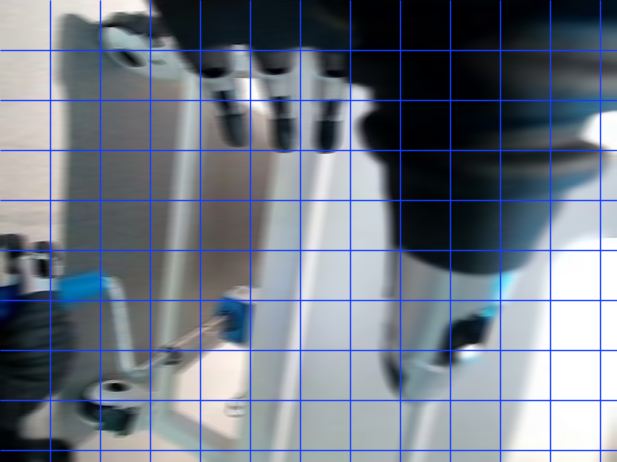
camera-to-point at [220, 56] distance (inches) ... 4.1
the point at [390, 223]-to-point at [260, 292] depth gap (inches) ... 9.5
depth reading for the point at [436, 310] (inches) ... 2.8
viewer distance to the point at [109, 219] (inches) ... 20.6
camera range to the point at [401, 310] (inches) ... 3.1
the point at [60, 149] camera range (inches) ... 17.8
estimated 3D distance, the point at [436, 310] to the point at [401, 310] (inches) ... 0.4
